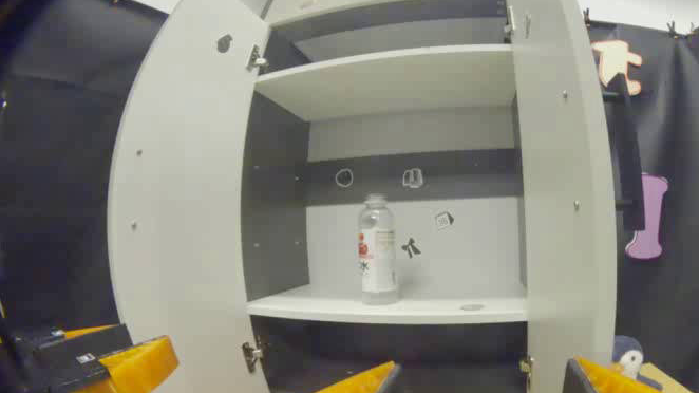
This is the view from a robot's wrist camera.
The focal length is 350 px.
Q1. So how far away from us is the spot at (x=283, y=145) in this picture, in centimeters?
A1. 74.5

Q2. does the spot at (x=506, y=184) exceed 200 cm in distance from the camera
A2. No.

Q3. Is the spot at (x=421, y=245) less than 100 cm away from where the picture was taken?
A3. Yes.

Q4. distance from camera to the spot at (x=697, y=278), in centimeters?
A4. 57.5

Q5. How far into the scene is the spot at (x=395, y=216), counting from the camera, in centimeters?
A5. 76.8

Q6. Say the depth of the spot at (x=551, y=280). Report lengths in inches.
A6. 10.8

